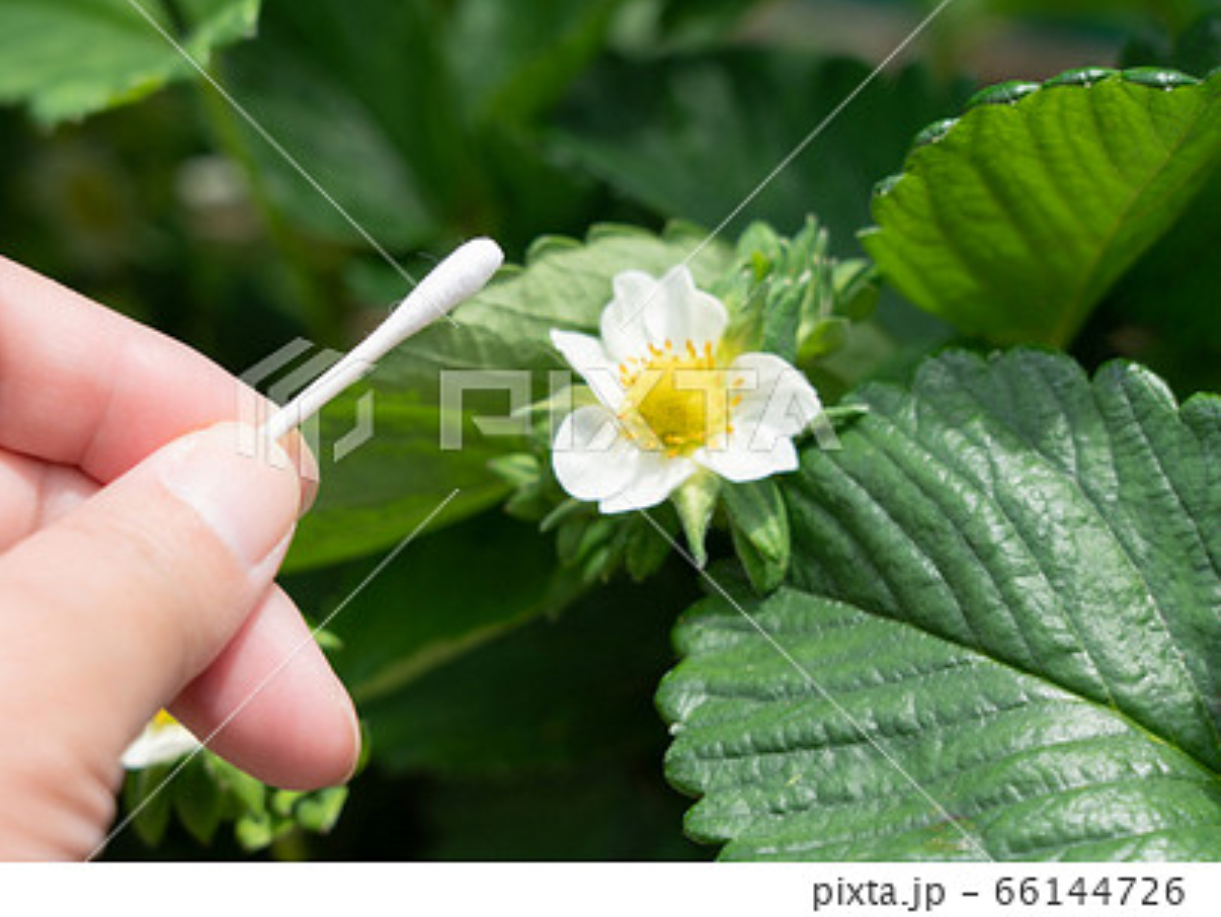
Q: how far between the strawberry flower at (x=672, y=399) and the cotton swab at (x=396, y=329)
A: 3.5 cm
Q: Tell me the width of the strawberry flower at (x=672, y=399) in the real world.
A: 2.9 cm
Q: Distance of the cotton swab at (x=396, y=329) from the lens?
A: 26.2 cm
